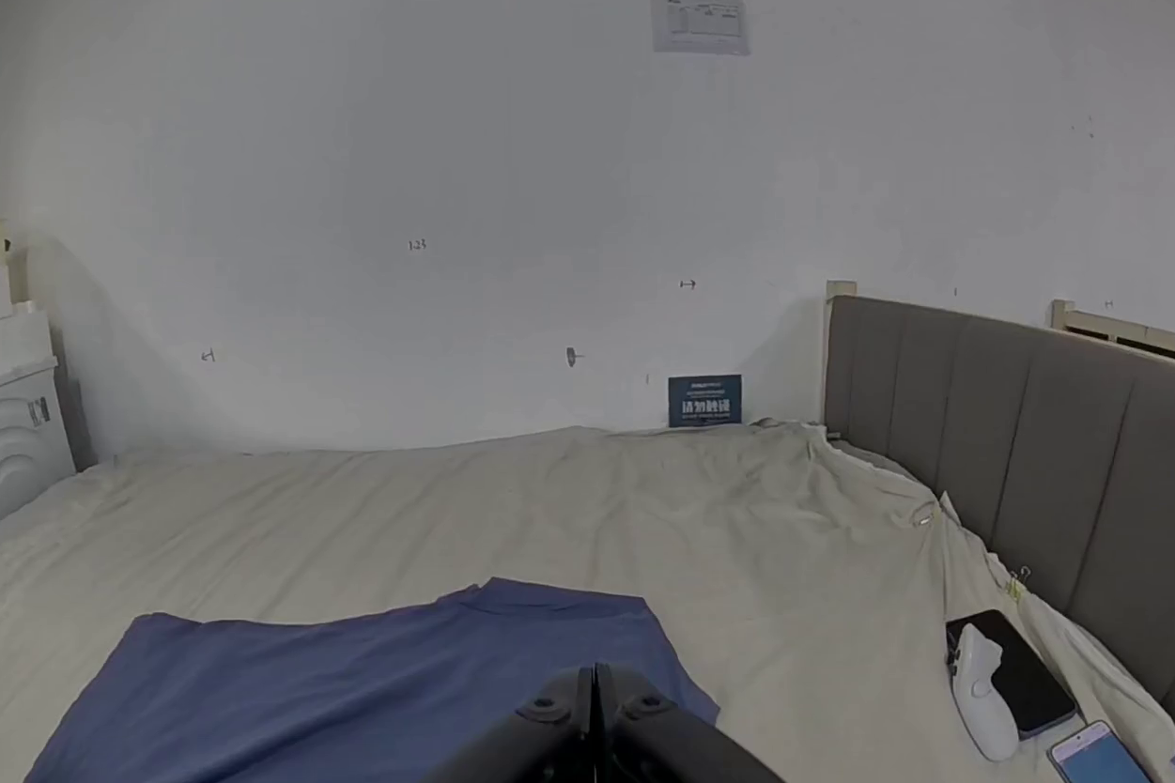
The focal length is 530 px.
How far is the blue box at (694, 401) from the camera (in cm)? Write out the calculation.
Actual span ~ 18.0 cm
Edges: (668, 403), (741, 398)
Span in the image = sqrt((741 - 668)**2 + (403 - 398)**2) = 73 px
Depth = focal length * actual span / span in the image = 530 * 18.0 / 73 = 130.7 cm
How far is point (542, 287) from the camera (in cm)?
117.1
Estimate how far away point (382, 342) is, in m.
1.189
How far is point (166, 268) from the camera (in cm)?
109.4
